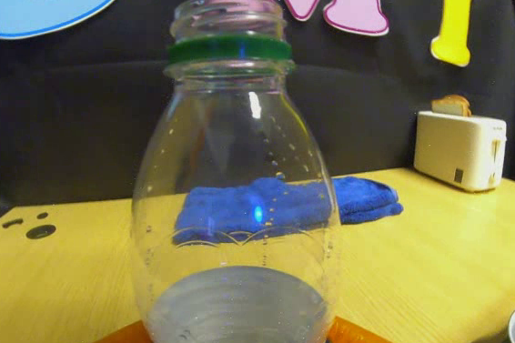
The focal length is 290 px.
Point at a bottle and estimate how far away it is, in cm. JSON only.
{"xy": [236, 210], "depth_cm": 7.2}
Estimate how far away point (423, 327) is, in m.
0.19
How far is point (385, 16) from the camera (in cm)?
43.7
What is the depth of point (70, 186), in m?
0.46
